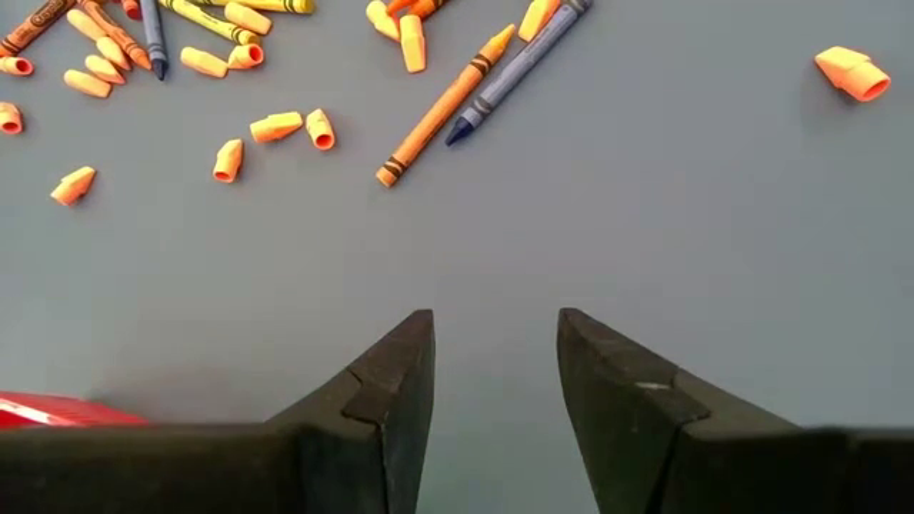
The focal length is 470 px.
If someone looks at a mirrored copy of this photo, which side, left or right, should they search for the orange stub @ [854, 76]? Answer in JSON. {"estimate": "left"}
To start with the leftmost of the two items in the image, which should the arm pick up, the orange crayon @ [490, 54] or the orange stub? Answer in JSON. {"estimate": "the orange crayon"}
